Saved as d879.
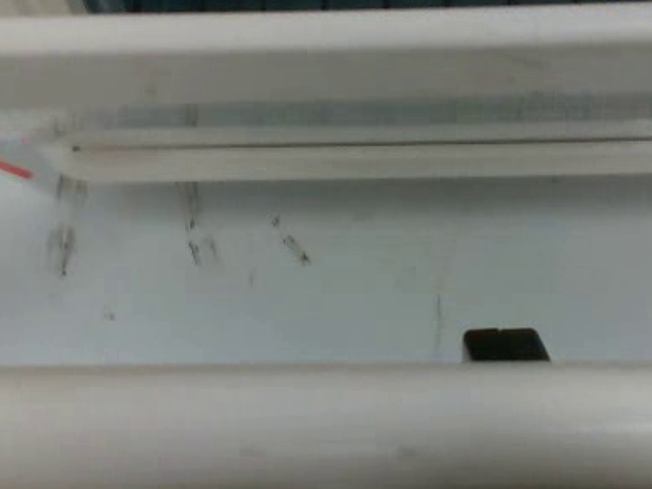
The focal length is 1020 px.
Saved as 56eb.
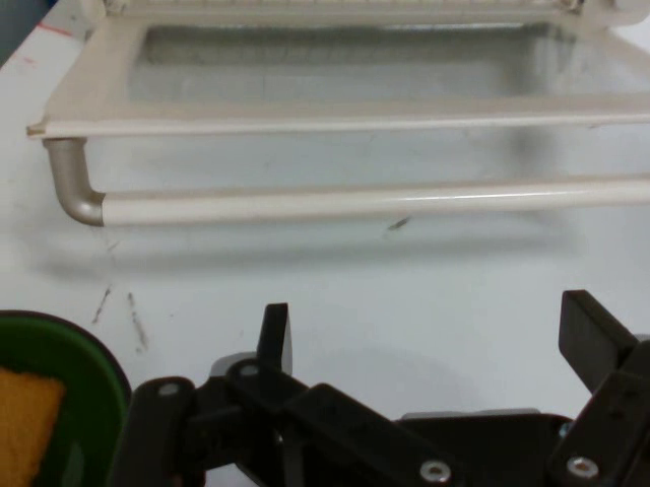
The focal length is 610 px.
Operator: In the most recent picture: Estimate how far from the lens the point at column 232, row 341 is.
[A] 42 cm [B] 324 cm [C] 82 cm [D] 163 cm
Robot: [A]
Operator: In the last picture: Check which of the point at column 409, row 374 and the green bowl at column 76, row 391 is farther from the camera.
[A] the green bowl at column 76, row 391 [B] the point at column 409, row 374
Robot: [B]
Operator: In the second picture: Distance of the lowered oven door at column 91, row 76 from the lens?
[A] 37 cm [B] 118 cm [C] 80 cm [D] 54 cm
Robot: [A]
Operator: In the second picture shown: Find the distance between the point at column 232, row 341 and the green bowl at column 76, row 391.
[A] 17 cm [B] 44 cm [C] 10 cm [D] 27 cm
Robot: [C]
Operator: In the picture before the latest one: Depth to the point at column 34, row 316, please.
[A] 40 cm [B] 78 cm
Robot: [A]
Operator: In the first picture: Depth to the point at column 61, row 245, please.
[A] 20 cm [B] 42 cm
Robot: [B]
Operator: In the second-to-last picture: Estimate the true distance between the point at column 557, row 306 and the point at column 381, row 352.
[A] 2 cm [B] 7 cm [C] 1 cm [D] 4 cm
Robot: [B]
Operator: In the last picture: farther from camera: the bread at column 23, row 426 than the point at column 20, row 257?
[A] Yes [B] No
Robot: [B]
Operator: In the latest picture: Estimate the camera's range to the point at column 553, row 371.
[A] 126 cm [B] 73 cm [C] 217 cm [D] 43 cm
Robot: [D]
